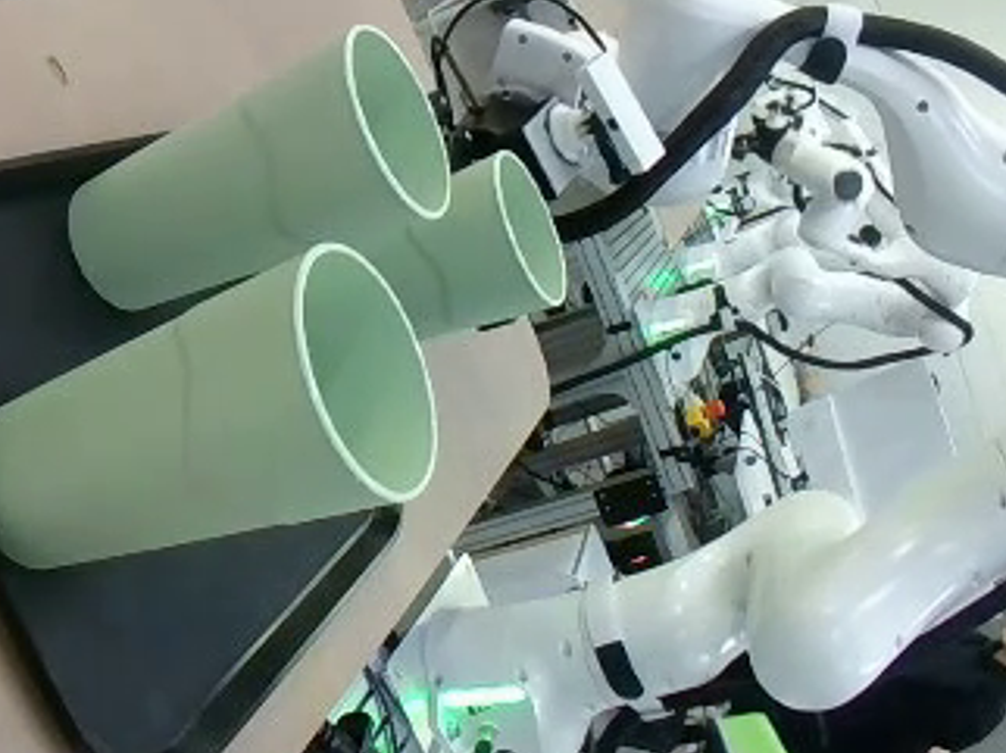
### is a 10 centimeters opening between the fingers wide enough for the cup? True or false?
True.

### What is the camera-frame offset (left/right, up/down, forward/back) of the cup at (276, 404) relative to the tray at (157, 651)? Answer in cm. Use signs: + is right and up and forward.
(6.9, 11.0, -12.2)

